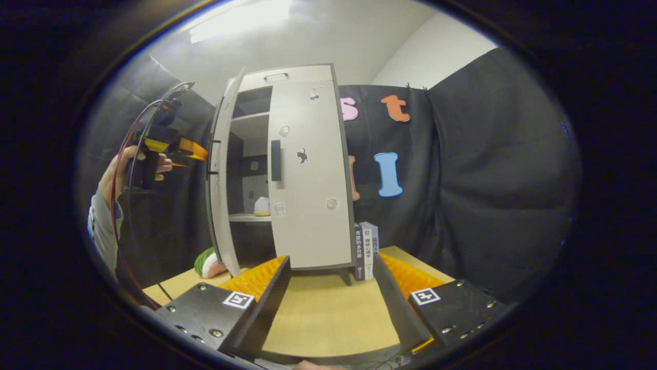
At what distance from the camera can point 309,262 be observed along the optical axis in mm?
487

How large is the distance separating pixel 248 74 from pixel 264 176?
2.100 feet

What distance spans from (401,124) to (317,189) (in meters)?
0.877

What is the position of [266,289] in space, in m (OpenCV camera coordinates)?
(-0.041, 0.074, 0.083)

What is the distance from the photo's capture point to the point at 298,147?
510 millimetres

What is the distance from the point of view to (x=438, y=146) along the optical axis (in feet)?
3.098

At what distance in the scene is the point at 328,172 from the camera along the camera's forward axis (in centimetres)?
51.1

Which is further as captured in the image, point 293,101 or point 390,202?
point 390,202

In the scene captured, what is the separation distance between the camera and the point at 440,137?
0.909m

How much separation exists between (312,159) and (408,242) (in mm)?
906

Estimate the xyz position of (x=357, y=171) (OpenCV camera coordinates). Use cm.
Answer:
(17.0, -12.0, 97.4)

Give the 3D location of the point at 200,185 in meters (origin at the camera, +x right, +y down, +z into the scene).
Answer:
(-0.946, -0.032, 0.943)

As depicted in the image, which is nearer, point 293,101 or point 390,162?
point 293,101

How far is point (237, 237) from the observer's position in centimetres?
63.7

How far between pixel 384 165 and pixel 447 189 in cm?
48.8

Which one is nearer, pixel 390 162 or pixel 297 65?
pixel 297 65

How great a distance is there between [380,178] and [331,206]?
0.573 meters

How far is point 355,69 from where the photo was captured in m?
1.746

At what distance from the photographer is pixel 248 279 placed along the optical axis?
0.092m

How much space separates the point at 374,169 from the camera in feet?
3.186

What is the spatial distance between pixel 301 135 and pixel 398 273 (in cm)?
51.6
